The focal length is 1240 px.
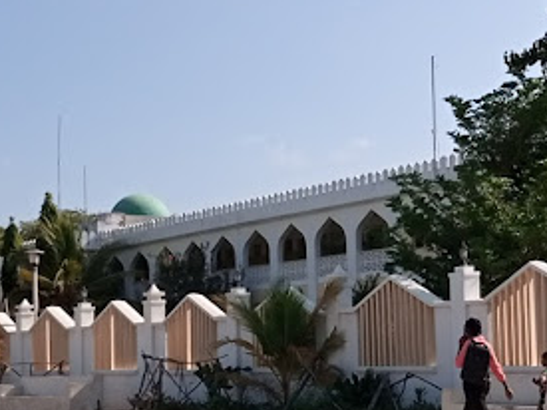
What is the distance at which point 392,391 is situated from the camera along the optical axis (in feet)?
59.9

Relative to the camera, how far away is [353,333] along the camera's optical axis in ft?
64.3

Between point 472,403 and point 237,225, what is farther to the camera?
point 237,225

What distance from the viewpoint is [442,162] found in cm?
3060

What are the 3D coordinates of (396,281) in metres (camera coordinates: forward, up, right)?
(18.94, -1.17, 1.89)

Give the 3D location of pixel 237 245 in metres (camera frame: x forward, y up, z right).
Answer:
(41.63, -1.36, -1.16)

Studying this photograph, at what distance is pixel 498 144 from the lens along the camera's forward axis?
2241 centimetres

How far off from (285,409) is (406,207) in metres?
4.99

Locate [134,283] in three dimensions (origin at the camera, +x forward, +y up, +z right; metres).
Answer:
(47.03, -2.94, -5.12)

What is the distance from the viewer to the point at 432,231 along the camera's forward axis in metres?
21.5

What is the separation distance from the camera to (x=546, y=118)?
72.8ft

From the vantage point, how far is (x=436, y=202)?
22.3m

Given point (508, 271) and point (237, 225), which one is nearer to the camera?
point (508, 271)

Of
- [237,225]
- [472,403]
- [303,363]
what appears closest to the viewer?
[472,403]

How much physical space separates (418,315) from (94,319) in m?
10.6

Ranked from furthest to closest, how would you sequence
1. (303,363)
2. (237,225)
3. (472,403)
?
(237,225) > (303,363) > (472,403)

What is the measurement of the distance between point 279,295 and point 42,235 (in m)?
27.1

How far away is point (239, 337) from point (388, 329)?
363cm

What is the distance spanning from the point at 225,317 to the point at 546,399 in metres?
9.26

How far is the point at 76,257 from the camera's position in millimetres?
45013

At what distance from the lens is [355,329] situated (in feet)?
64.3

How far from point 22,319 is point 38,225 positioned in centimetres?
1854

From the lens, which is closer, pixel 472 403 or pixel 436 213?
pixel 472 403
